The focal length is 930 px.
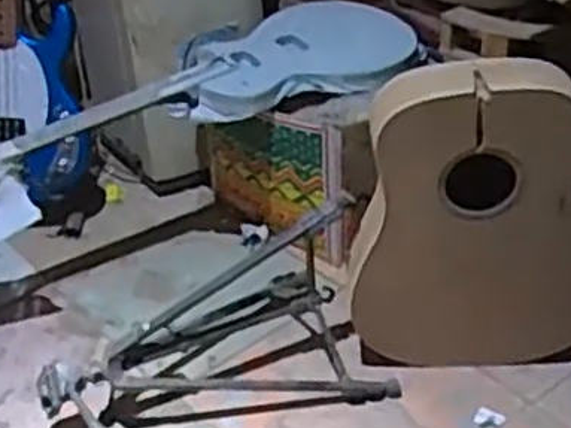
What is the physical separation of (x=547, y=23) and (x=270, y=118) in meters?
0.500

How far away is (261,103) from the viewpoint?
64.04 inches

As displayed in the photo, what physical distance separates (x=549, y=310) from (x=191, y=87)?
27.04 inches

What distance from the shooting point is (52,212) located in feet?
5.991

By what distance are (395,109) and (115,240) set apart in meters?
0.775

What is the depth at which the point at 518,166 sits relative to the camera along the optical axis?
131.4 centimetres

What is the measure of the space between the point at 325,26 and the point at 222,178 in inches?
13.86

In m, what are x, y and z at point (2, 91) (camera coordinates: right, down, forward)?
(-0.547, -0.237, 1.768)

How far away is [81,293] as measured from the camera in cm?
174.2

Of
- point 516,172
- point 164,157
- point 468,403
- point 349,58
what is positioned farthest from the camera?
point 164,157

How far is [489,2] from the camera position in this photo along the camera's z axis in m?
1.702

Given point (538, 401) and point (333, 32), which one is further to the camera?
point (333, 32)

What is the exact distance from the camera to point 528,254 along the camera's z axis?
1396 millimetres

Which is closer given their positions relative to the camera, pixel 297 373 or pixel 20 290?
pixel 297 373

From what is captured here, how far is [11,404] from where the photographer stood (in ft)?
4.967

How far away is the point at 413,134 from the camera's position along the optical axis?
51.06 inches

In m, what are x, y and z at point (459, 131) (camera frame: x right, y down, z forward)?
(0.235, -0.111, 1.288)

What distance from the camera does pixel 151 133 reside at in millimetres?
1905

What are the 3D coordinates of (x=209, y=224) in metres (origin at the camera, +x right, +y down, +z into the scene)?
(-0.151, 0.021, 1.841)

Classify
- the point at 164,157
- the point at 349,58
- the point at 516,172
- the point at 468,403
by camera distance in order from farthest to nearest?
the point at 164,157
the point at 349,58
the point at 468,403
the point at 516,172

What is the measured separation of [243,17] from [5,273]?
69.3cm

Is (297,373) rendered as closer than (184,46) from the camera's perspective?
Yes

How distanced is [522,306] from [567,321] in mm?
78
